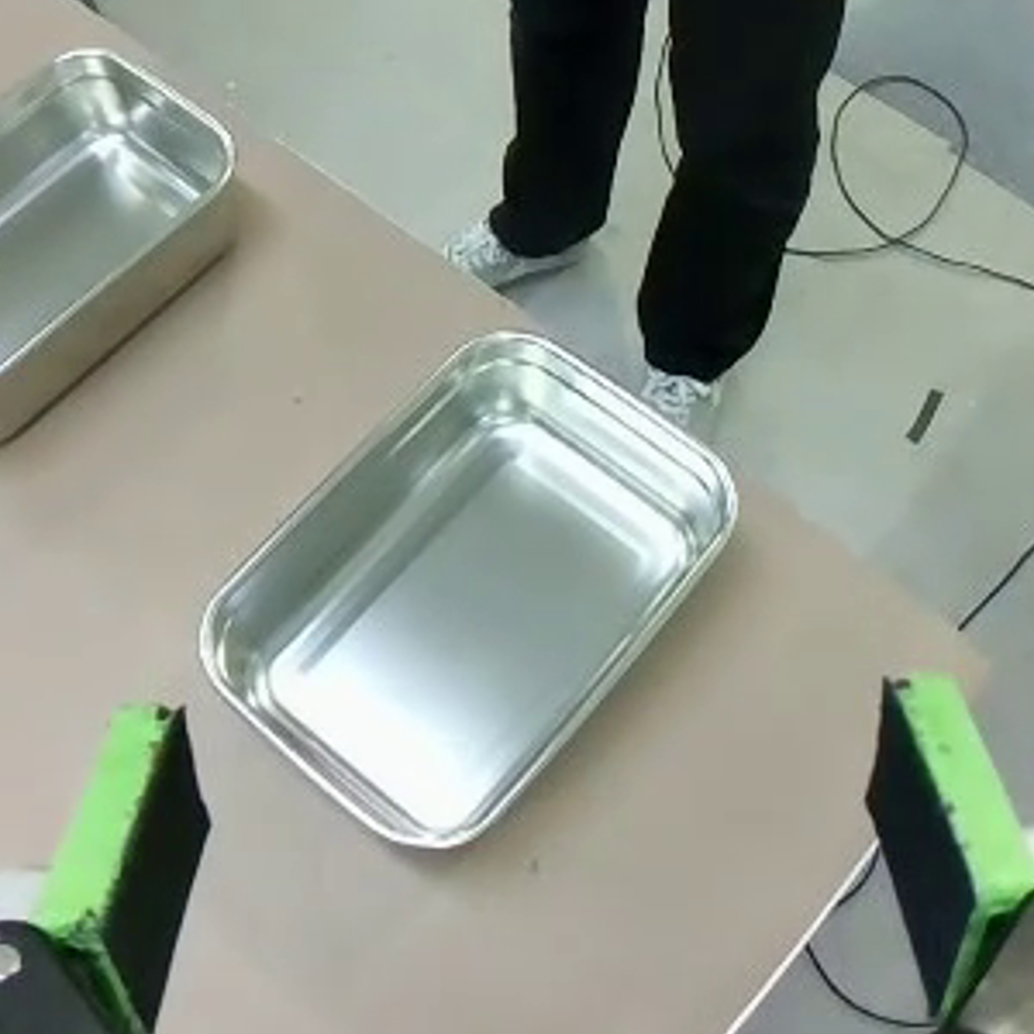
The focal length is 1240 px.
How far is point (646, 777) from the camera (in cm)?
44.7
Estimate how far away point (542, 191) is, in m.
1.496
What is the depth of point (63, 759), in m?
0.452
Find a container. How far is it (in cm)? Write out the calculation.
Pixel: (418, 639)
Endpoints: (304, 767), (632, 398)
Size in the image = sqrt((632 - 304)^2 + (767 - 398)^2) = 494 px
Real size ≈ 18.7 cm
Distance = focal length * real size / size in the image = 1240 * 18.7 / 494 = 46.9 cm
